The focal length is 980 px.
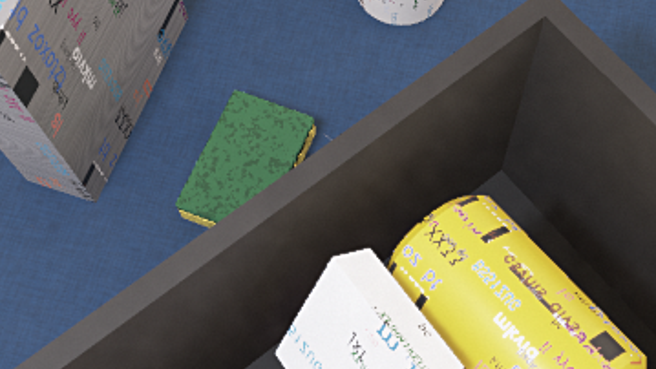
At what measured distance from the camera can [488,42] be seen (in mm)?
524

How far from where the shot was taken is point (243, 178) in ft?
2.342

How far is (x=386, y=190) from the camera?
584 mm

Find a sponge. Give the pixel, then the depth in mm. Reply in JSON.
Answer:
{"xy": [243, 156], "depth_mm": 720}

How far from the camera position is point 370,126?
20.01 inches

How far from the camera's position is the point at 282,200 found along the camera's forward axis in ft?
1.625

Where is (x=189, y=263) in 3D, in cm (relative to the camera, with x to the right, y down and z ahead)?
(-6.7, 3.9, 48.5)

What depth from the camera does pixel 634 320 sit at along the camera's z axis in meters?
0.680

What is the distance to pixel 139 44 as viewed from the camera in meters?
0.723

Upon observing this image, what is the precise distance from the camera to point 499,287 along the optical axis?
1.559ft
